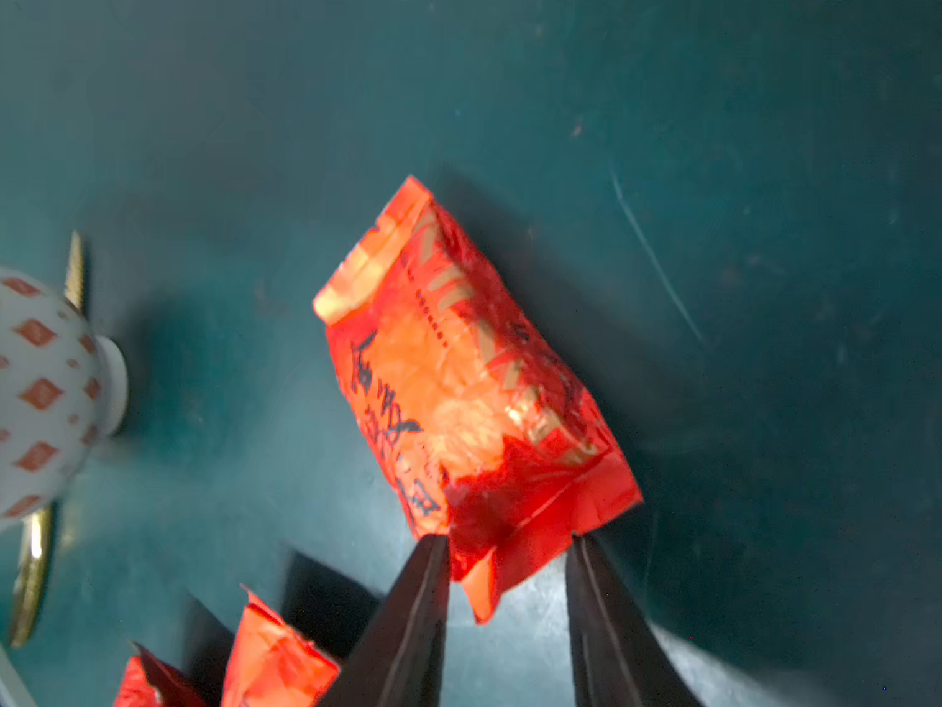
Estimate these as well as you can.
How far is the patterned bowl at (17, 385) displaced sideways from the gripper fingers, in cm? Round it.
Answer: Roughly 18 cm left for the patterned bowl at (17, 385).
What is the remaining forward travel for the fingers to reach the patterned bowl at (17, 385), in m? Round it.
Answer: The patterned bowl at (17, 385) is 0.06 m ahead.
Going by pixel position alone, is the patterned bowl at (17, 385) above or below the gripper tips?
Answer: In the picture, the patterned bowl at (17, 385) is above the gripper tips.
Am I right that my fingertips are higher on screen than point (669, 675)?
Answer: Yes.
